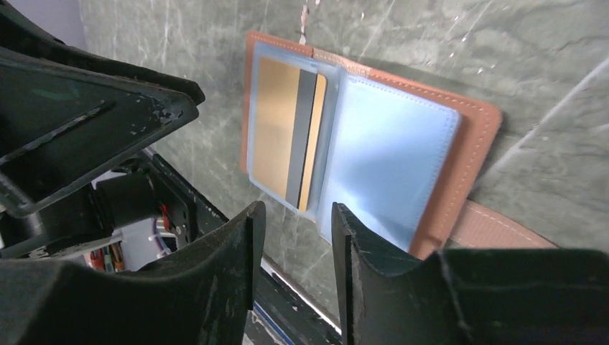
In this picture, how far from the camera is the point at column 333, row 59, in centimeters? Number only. 16.3
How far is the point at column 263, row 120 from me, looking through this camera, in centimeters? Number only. 20.2
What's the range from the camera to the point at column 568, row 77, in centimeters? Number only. 10.1
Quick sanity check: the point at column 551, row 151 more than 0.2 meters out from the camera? nope
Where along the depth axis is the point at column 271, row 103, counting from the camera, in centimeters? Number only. 19.2
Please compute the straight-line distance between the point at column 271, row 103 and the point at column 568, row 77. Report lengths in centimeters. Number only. 14.2
